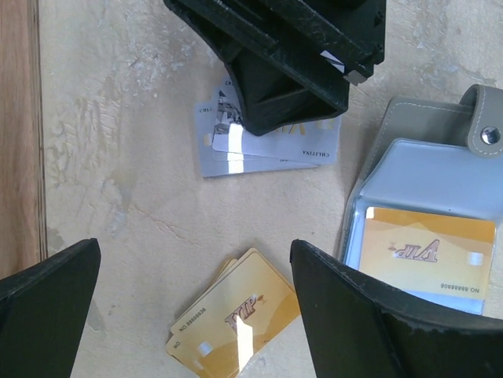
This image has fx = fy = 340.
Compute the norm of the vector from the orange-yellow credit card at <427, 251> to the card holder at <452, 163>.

6.8cm

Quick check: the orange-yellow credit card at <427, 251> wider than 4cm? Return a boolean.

true

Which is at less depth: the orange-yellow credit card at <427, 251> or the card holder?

the card holder

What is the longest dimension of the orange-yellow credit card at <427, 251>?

8.5cm

